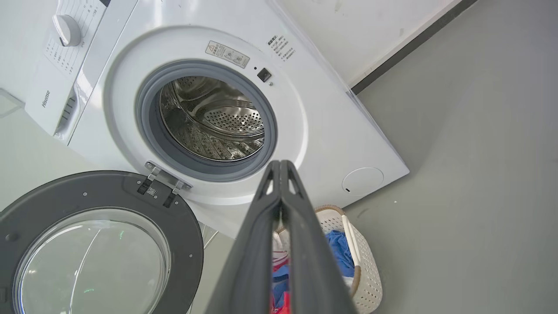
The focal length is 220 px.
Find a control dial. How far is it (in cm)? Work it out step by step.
Pixel: (66, 29)
Edge pixels: (58, 33), (78, 25)
Size in the image = sqrt((78 - 58)^2 + (33 - 25)^2) = 22 px
Physical size ≈ 4.0 cm
Depth = focal length * physical size / size in the image = 220 * 4.0 / 22 = 40.0 cm
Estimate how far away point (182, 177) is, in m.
0.636
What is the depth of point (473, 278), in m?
0.389
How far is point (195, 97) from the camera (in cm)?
87.2
